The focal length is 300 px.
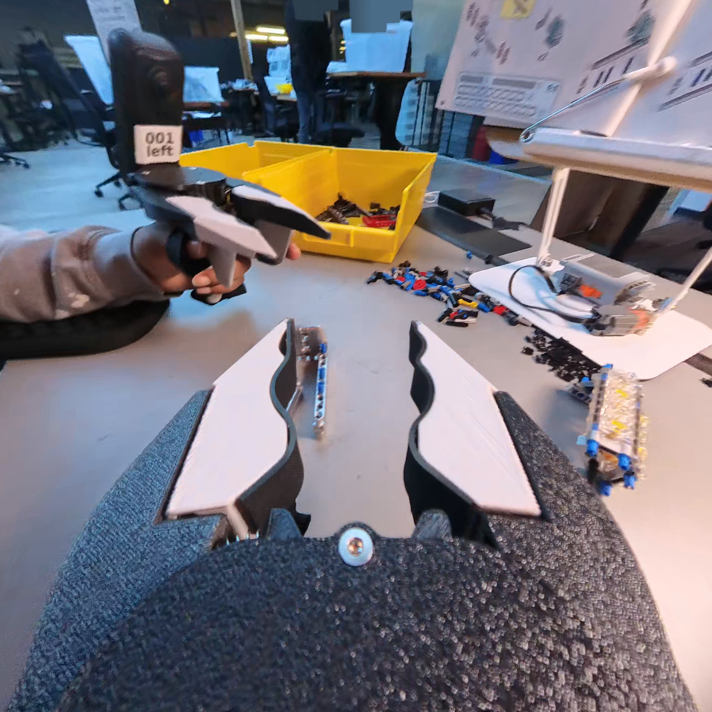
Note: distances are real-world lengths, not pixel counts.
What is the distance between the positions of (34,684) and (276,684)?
0.111 ft

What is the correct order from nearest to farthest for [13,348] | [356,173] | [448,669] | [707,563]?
[448,669]
[707,563]
[13,348]
[356,173]

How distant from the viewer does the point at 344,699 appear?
37 mm

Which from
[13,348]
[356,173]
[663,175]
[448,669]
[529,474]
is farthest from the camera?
[356,173]

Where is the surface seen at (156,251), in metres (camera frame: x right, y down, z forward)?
(-0.184, -0.096, 0.275)

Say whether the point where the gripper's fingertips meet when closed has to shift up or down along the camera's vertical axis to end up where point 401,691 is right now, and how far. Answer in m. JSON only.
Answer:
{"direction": "down", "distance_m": 0.057}

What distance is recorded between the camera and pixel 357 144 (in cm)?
449.9

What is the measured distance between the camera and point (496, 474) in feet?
0.225

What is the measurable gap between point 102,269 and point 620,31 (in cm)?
48.9

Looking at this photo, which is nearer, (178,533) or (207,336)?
(178,533)

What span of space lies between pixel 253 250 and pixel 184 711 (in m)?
0.214

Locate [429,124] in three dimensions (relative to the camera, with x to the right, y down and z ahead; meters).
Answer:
(1.211, -3.836, 4.940)

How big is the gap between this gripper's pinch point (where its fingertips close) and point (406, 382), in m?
0.132

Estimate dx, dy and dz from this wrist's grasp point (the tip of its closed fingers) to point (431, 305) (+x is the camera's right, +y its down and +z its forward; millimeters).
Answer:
(92, -47, 212)

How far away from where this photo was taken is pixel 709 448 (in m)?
0.220

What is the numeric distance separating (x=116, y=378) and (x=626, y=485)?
0.397 meters

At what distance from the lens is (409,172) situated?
59.5 centimetres

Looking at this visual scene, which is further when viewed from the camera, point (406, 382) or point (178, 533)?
point (406, 382)

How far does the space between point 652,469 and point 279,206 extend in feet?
1.120

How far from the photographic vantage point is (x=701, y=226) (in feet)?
8.045

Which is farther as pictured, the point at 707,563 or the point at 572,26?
the point at 572,26

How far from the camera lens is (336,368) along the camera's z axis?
284 millimetres

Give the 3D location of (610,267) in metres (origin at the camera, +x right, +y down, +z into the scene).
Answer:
(0.291, -0.101, 0.341)

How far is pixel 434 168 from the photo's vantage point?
13.523 feet

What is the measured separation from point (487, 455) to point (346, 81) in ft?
12.926

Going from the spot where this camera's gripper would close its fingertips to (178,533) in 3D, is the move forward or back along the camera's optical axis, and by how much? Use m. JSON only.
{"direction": "back", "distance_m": 0.095}

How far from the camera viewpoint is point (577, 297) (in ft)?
1.160
